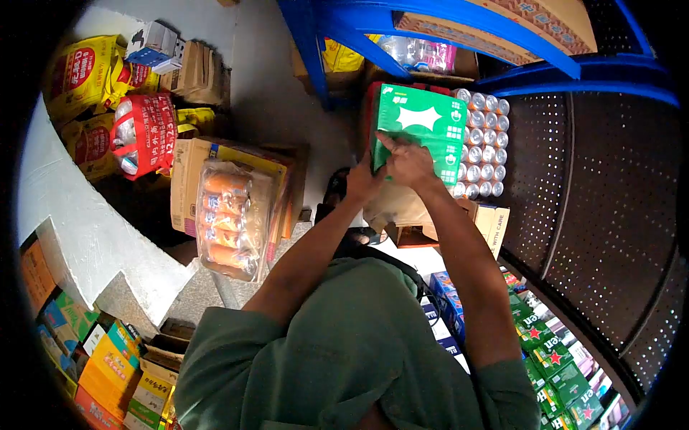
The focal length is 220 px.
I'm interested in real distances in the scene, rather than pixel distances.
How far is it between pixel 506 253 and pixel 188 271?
3.875 ft

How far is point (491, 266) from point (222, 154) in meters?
0.689

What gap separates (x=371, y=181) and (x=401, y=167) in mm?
94

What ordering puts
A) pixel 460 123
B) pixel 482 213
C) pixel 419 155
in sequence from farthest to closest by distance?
pixel 482 213, pixel 460 123, pixel 419 155

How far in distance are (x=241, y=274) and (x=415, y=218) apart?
0.563 metres

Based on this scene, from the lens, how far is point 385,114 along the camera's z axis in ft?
1.523

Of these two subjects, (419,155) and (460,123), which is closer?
(419,155)

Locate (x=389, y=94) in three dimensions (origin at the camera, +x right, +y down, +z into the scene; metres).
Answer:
(0.076, -0.266, 0.441)

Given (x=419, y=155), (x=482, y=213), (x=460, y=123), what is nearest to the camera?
(x=419, y=155)

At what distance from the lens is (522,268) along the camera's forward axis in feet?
1.852

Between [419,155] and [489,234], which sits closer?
[419,155]

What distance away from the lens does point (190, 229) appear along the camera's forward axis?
698 millimetres

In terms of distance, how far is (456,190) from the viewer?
2.080 ft

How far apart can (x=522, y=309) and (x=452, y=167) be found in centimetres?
123.2

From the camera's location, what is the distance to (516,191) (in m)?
0.595

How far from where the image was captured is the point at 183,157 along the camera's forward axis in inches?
23.36

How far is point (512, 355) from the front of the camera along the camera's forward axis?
0.193 meters

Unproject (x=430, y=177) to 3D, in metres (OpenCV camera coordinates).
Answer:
(0.134, -0.066, 0.378)

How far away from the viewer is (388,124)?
1.543ft

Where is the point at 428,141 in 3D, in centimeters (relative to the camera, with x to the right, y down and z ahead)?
(17.2, -17.5, 49.0)

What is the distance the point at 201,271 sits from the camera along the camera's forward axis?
755 millimetres

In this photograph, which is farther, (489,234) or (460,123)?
(489,234)

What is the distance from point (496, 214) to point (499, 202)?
0.097 meters
